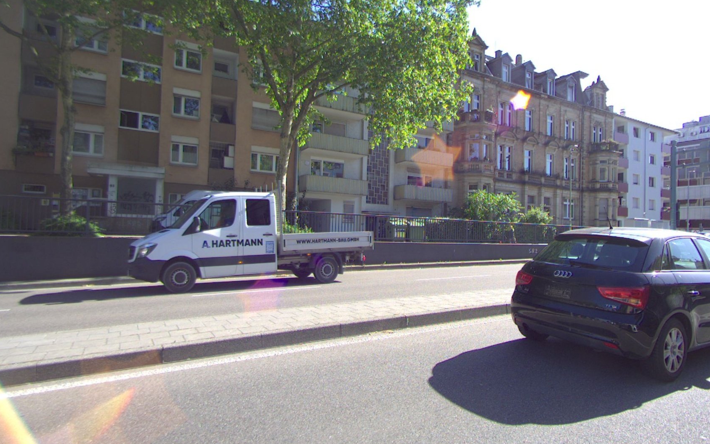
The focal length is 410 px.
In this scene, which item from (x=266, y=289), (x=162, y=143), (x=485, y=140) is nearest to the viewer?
(x=266, y=289)

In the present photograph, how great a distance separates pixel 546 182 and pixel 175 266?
1527 inches

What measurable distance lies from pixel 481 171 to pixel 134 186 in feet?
82.2

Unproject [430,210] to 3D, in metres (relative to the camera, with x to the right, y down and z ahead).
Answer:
(6.25, -0.89, 34.14)

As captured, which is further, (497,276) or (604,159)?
(604,159)

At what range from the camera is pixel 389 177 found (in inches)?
1257

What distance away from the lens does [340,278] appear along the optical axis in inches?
448

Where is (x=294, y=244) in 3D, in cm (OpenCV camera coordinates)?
(-157, 57, 1083)

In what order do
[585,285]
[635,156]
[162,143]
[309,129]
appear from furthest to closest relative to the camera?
1. [635,156]
2. [309,129]
3. [162,143]
4. [585,285]

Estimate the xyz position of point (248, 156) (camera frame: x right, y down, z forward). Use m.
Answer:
(-6.88, -4.10, 27.13)

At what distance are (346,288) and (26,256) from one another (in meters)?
8.43

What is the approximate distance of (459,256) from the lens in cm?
1817

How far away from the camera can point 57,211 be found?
715 inches

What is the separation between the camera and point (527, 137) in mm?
39894

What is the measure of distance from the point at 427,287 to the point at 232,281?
493 centimetres

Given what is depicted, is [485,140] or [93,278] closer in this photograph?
[93,278]

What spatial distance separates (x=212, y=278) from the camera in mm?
9869

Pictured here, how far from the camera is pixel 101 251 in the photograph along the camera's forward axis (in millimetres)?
11748

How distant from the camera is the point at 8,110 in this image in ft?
70.1

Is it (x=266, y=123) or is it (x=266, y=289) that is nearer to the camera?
(x=266, y=289)

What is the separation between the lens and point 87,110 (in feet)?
75.2

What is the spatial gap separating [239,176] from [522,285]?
968 inches

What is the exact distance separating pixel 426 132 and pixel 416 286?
2606 cm
